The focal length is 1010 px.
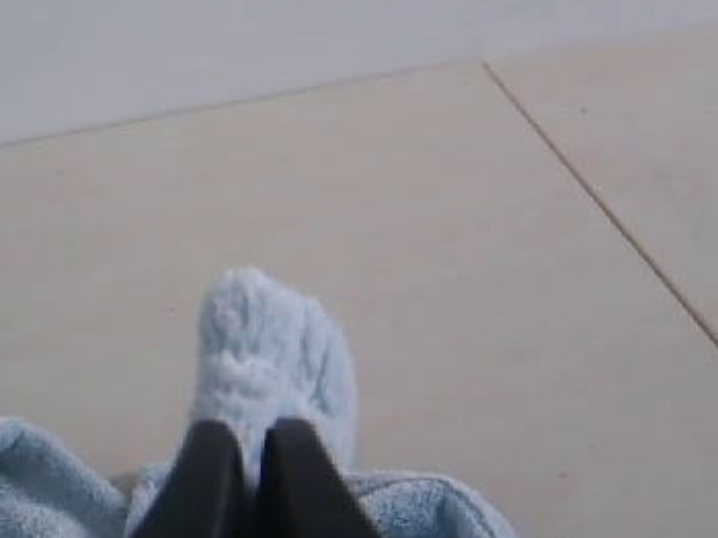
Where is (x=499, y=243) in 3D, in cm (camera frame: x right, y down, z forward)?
(7.5, -1.4, 55.7)

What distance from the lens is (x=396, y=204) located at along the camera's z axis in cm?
57.5

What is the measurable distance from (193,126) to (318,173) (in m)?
0.090

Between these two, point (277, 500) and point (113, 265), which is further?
point (113, 265)

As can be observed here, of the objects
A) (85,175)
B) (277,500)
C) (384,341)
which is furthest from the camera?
(85,175)

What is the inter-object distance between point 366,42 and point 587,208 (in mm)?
173

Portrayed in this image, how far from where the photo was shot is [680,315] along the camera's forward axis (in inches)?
20.64

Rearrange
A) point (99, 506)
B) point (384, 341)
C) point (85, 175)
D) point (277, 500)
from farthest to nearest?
point (85, 175)
point (384, 341)
point (99, 506)
point (277, 500)

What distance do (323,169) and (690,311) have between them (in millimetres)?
212

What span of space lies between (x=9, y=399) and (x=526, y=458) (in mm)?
234

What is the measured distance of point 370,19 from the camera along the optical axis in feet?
2.054

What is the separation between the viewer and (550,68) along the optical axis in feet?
2.247

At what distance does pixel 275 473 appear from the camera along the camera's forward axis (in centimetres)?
10.2

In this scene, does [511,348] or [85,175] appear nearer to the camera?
[511,348]

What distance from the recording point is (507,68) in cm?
68.5

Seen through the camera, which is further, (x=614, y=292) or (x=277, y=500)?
(x=614, y=292)

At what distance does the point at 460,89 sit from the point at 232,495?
58.8 centimetres

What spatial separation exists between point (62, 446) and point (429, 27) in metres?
0.364

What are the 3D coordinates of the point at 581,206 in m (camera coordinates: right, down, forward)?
(0.124, -0.036, 0.583)

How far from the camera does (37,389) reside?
463mm

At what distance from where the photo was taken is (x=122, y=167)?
586 mm

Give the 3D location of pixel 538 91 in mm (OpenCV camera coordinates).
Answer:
(115, -115, 666)

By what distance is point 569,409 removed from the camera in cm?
47.7
